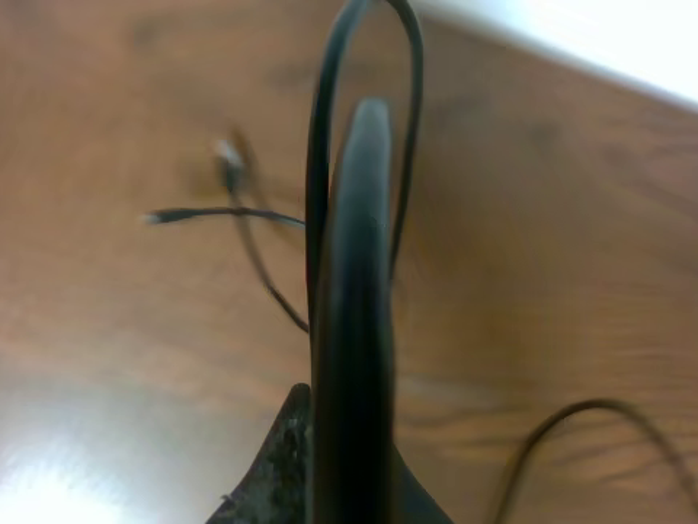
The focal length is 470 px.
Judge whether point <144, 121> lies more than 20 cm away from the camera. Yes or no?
Yes.
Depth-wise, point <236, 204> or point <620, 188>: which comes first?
Point <236, 204>.
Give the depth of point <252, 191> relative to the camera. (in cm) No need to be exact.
Approx. 35 cm.
